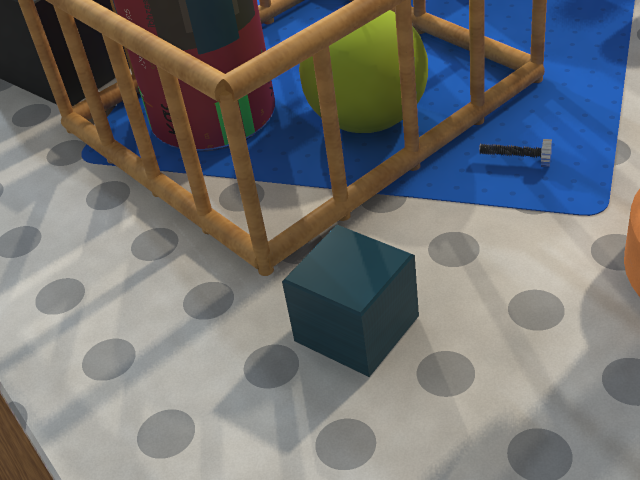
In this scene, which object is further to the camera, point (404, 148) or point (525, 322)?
point (404, 148)

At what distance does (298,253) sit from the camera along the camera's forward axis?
0.452 meters

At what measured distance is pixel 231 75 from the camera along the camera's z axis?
1.223ft

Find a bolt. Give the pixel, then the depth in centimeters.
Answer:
(520, 151), 47.5 centimeters

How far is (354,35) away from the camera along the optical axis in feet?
1.553

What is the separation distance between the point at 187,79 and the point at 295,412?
5.69 inches

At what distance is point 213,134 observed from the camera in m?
0.508

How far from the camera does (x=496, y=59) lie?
0.542m

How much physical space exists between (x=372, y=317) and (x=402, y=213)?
0.340 feet

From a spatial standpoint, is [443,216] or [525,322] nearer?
[525,322]

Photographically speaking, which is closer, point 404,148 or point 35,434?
point 35,434

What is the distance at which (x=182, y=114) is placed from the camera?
42.0cm

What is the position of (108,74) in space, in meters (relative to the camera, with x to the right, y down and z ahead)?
(-0.133, -0.104, 0.585)

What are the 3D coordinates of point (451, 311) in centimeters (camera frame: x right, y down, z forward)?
(5.8, 3.2, 41.3)

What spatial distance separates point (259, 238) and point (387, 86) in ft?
0.363

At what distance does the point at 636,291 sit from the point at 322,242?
138 millimetres

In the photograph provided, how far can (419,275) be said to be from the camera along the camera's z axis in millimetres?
432

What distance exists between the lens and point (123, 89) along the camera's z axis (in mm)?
450
